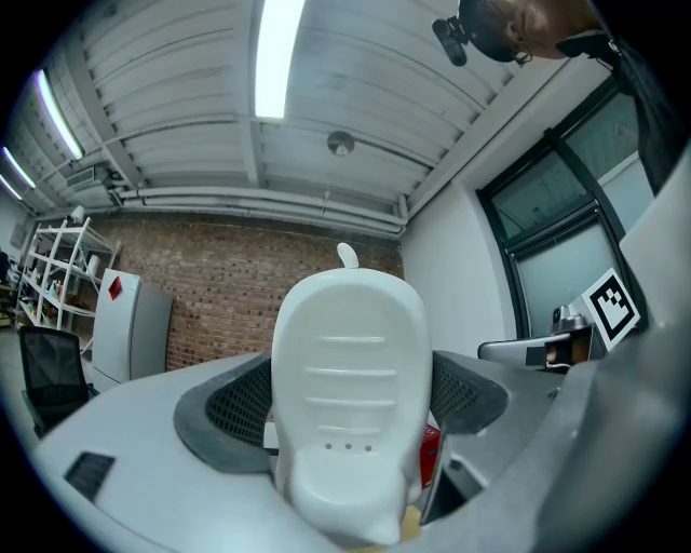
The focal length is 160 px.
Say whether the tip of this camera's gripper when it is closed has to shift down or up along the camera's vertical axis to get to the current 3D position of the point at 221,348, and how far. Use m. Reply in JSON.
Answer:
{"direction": "down", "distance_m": 0.632}

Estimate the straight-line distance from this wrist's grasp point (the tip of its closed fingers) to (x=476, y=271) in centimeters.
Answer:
138.8

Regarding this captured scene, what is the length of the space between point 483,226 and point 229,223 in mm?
2506

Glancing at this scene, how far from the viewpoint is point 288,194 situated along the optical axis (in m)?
1.420

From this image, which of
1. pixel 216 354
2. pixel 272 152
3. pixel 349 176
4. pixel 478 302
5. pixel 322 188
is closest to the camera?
pixel 478 302

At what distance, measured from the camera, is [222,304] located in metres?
1.321

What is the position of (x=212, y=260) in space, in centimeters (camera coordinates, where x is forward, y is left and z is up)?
(139.9, 138.4, 13.1)

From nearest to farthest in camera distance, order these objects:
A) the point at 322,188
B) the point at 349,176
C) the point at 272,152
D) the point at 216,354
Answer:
the point at 216,354 < the point at 272,152 < the point at 349,176 < the point at 322,188

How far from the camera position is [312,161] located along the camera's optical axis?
1.417 meters

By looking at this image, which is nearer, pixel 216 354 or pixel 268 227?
pixel 216 354

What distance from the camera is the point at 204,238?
1.435 meters

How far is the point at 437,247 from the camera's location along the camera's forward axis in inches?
59.62

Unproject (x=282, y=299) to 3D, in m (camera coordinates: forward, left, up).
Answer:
(1.514, 0.624, -0.256)

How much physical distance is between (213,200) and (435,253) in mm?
2362

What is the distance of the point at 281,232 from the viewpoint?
1729 millimetres

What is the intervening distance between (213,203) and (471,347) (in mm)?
2710

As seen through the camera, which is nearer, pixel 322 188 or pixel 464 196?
pixel 464 196

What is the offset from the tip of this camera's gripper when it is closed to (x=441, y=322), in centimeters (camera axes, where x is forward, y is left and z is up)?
(124.9, -87.3, -40.3)

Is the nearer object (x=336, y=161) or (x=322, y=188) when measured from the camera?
(x=336, y=161)

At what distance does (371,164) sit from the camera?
1.460 m

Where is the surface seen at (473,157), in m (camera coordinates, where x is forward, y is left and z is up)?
(1.023, -1.111, 1.020)

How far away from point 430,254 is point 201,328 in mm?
2402

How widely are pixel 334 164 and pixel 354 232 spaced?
2.747 ft

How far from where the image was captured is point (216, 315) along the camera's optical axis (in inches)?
49.91

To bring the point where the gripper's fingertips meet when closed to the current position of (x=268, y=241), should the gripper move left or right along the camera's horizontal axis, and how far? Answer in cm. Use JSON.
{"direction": "left", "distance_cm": 85.6}

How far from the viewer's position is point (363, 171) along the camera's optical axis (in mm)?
1536

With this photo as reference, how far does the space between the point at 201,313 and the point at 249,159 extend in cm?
149.6
